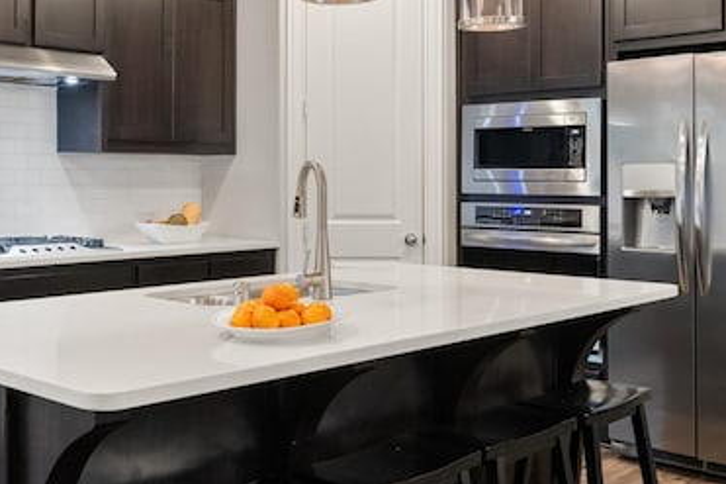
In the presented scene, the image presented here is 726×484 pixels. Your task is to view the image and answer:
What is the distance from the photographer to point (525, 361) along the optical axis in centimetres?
328

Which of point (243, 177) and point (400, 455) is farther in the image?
point (243, 177)

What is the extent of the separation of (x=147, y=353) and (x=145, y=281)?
2.60 m

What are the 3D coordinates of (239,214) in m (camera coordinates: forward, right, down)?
(5.37, -0.67, -0.15)

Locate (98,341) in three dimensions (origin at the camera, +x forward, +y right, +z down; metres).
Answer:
(2.08, -0.55, 0.21)

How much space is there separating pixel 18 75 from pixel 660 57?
9.15ft

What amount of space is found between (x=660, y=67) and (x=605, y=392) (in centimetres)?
174

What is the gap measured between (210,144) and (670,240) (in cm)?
232

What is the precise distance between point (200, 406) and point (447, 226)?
3.11 metres

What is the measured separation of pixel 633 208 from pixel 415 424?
208 centimetres

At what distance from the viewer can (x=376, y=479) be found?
7.46 feet

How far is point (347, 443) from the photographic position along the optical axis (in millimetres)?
2611

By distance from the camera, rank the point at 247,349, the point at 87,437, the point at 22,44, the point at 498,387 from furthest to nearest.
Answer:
the point at 22,44
the point at 498,387
the point at 247,349
the point at 87,437

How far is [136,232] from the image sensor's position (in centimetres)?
526

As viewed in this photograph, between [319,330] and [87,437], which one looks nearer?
[87,437]

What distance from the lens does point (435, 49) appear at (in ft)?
16.7

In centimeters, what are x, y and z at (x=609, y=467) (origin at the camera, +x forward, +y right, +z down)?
(446, 104, 95)

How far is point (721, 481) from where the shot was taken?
4329 millimetres

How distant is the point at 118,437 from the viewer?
203cm

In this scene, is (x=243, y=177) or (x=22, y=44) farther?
(x=243, y=177)

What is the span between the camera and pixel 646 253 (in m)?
4.45

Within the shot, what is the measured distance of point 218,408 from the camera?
2.25 metres

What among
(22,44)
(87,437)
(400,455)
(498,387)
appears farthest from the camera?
(22,44)
